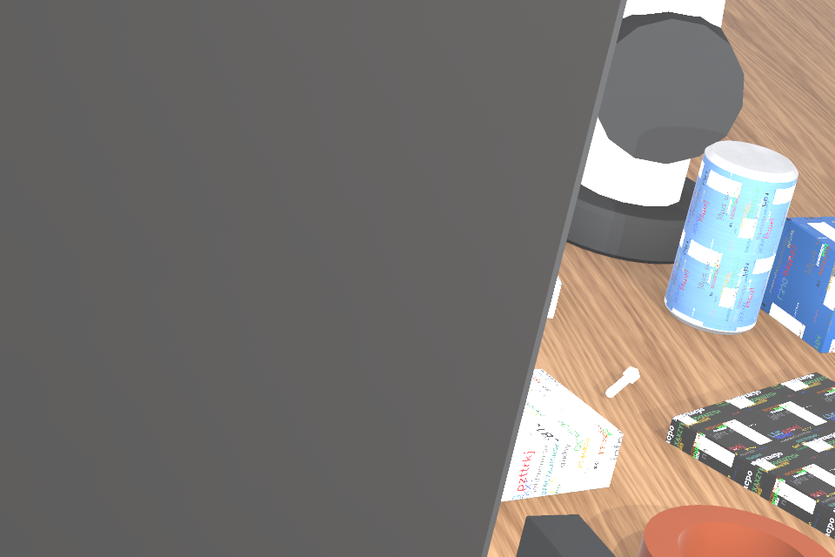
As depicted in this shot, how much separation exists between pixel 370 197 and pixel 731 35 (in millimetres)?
1563

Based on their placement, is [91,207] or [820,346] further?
[820,346]

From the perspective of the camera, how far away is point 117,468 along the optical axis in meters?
0.925

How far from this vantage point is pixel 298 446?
2.915ft

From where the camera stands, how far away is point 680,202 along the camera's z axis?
1750mm

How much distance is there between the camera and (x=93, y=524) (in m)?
0.937

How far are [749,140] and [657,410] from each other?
2.015 feet

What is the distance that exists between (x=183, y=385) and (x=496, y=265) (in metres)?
0.144

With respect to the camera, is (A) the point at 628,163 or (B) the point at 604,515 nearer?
(B) the point at 604,515

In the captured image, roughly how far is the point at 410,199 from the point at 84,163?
13.5 centimetres

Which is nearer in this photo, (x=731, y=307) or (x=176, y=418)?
(x=176, y=418)

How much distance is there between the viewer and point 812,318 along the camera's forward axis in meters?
1.633

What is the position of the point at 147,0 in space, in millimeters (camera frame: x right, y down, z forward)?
(-99, -102, 859)

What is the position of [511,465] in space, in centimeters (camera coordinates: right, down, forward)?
(5.3, 10.5, 131.4)

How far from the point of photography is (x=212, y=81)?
85.8 centimetres

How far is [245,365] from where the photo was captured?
88.7cm

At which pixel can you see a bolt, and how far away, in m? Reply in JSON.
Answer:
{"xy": [623, 381], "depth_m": 1.494}

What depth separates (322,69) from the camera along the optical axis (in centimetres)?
83.9
